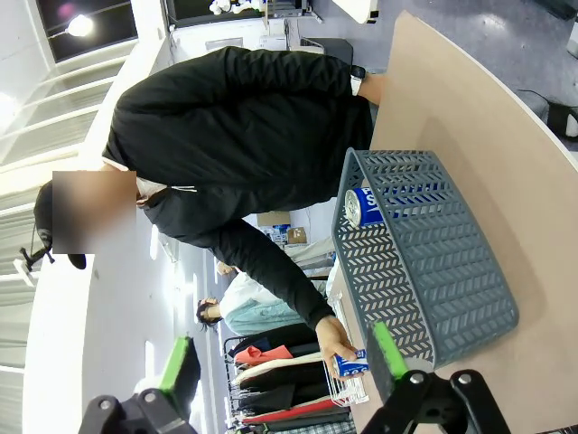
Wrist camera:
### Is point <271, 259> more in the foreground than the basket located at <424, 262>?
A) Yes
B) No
B

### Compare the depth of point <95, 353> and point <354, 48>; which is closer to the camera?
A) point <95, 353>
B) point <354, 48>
A

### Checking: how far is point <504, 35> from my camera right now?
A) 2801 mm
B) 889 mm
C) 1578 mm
B

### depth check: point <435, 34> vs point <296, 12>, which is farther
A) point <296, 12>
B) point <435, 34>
A

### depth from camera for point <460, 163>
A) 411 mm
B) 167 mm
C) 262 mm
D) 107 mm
A

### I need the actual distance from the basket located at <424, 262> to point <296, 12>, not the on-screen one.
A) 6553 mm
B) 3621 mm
B

